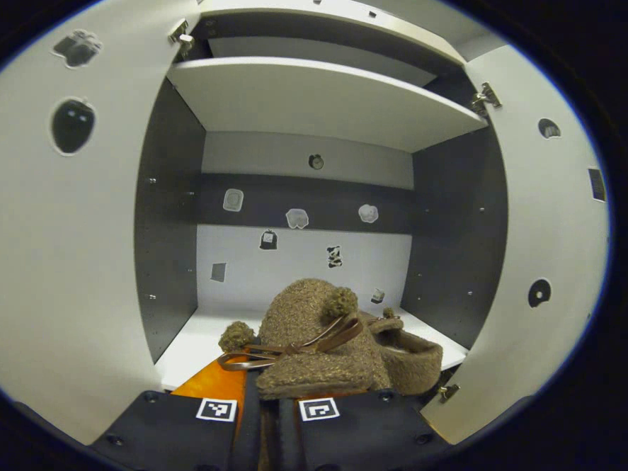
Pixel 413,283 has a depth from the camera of 50.9 cm.
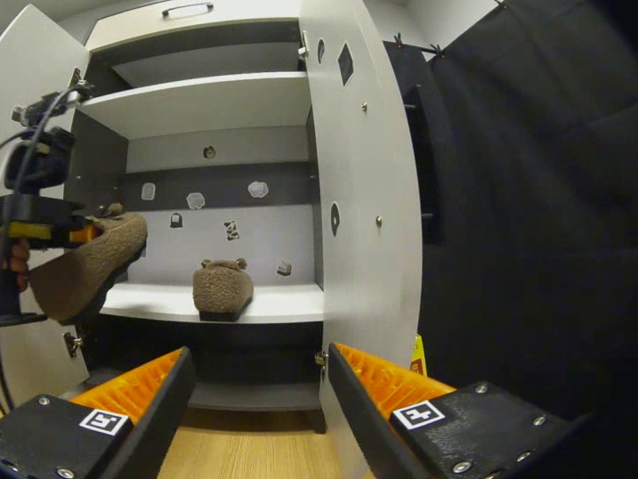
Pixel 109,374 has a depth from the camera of 41.4 cm.
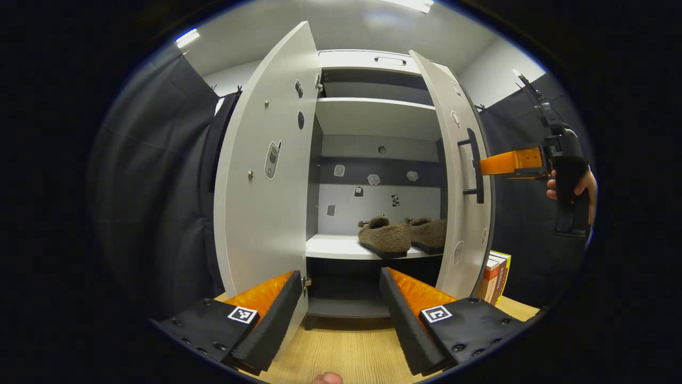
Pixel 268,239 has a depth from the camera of 20.4 cm.
